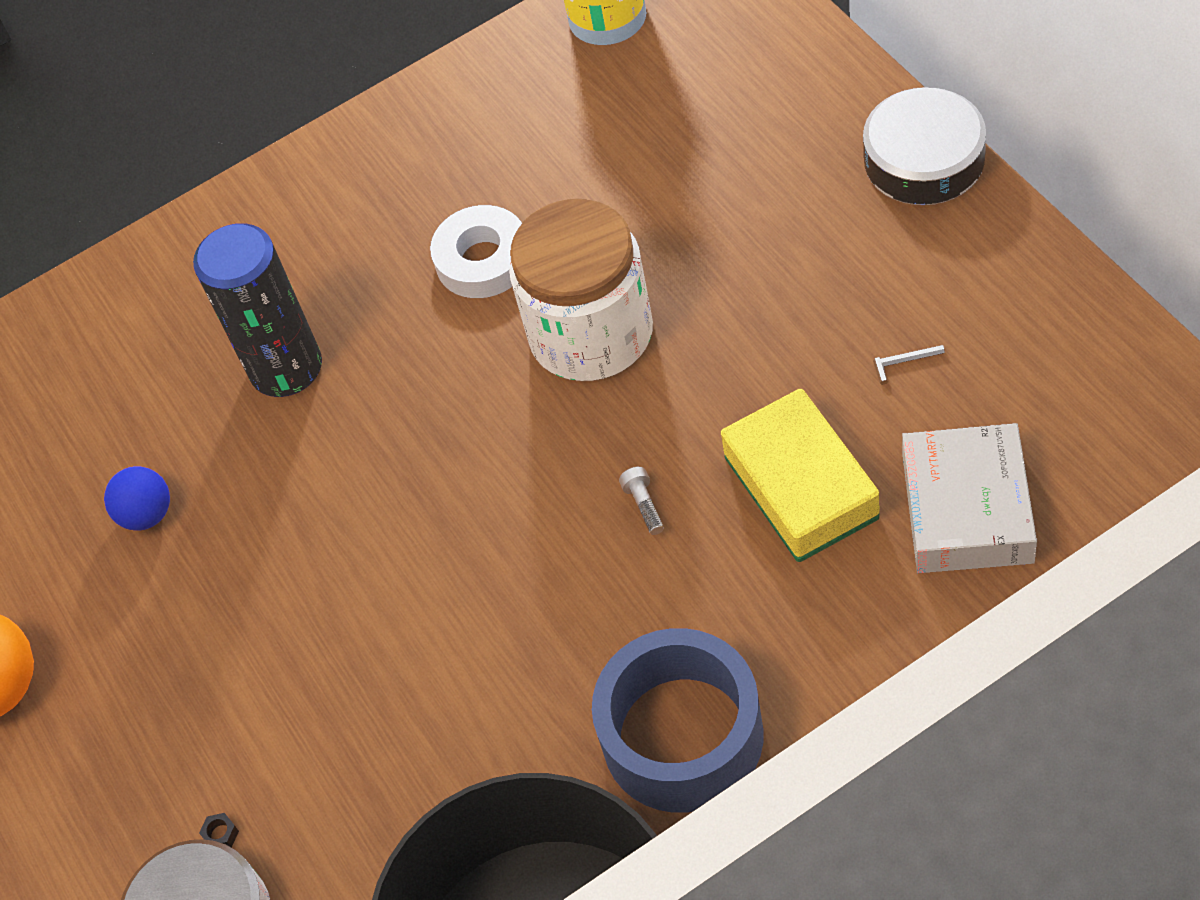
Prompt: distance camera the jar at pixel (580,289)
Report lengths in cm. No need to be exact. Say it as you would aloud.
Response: one hundred twenty-six centimetres

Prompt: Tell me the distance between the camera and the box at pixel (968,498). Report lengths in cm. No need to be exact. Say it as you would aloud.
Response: one hundred twenty-three centimetres

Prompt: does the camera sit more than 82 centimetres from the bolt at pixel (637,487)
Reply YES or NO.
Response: YES

